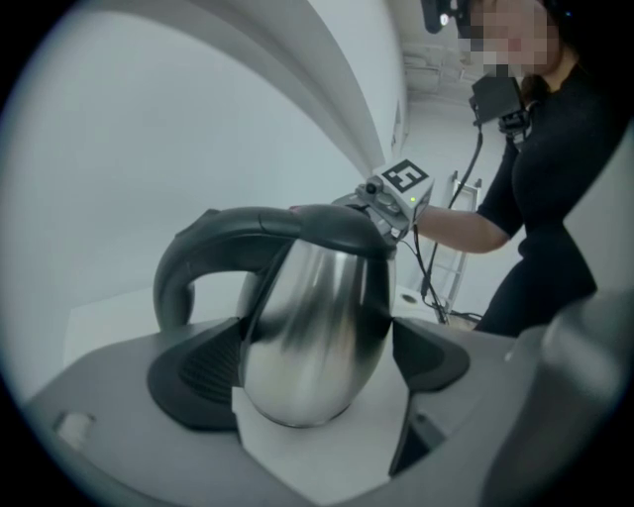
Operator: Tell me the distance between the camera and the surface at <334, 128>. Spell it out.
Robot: Fifty-six centimetres.
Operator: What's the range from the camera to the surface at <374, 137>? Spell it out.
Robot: Sixty-five centimetres.
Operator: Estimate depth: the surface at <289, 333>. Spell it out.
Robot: Six centimetres.
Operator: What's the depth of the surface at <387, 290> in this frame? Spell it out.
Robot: Seven centimetres.
